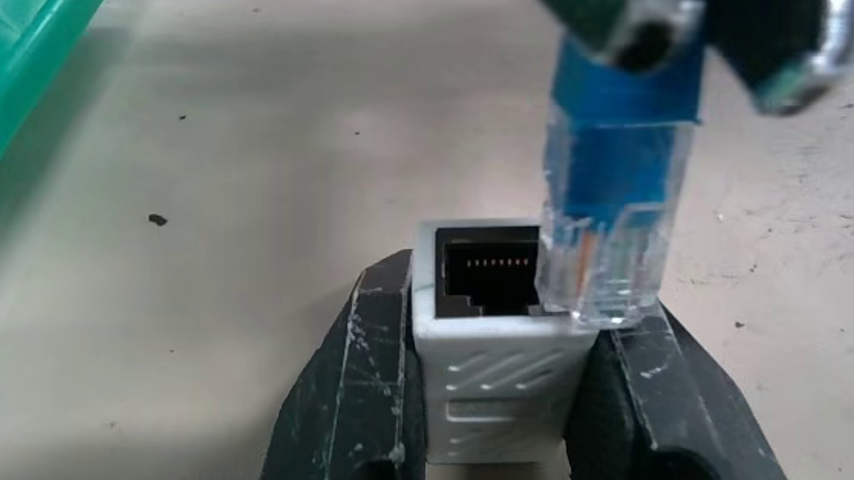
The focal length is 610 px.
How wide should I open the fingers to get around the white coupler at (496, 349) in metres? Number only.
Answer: 0.020
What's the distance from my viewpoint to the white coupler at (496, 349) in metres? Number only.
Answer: 0.069
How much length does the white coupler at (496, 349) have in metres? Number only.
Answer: 0.034
